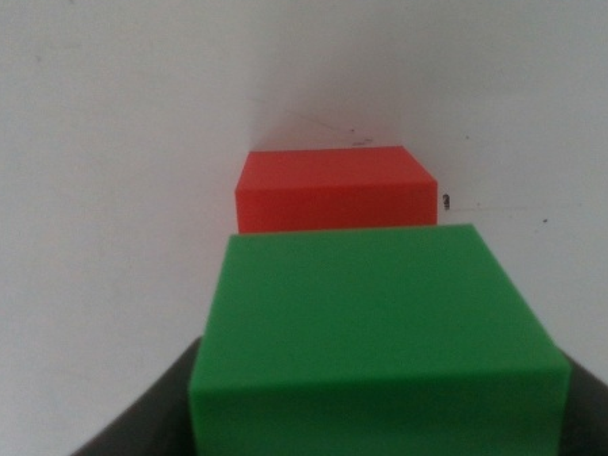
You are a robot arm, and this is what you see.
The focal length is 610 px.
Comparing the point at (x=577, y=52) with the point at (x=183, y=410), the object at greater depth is the point at (x=577, y=52).
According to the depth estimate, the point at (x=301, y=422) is 8 cm from the camera.
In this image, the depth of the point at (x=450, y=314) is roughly 10 cm.
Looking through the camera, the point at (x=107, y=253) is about 20 cm away.
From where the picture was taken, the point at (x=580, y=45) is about 18 cm away.
